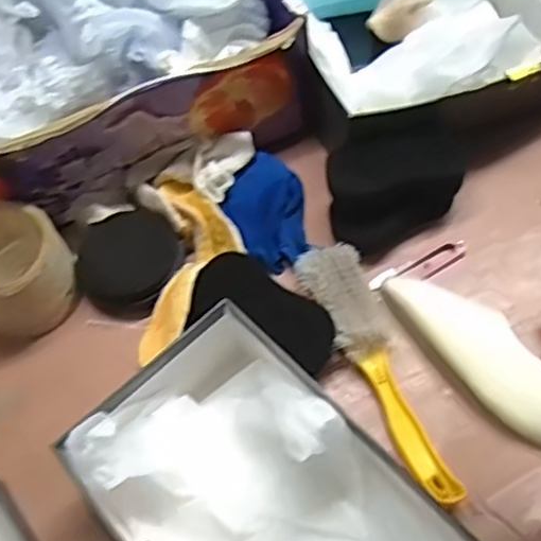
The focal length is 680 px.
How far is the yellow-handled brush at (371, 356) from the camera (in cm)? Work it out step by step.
Edge pixels: (328, 245), (447, 507)
True size across the line of sight ≈ 23.2 cm
Size in pixels = √((447 − 328)² + (507 − 245)²) = 288 px
Distance = focal length × true size / size in pixels = 680 × 23.2 / 288 = 54.8 cm
